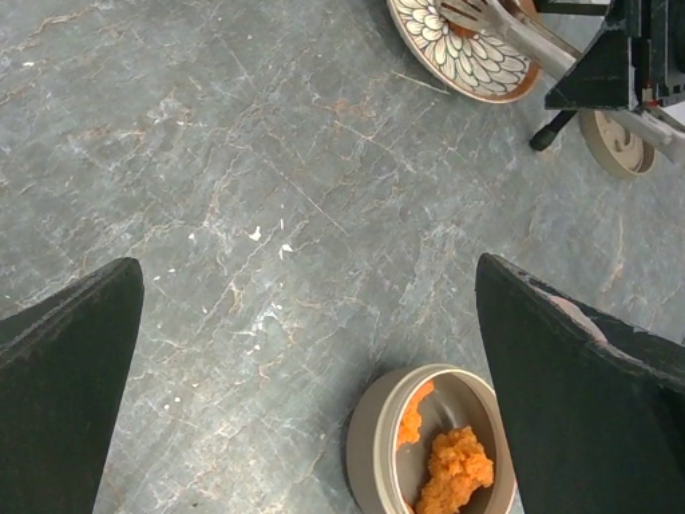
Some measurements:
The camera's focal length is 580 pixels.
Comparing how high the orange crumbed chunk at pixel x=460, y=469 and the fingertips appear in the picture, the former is lower.
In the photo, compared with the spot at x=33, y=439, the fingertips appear higher.
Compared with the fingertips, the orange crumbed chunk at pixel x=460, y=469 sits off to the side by 10 centimeters right.
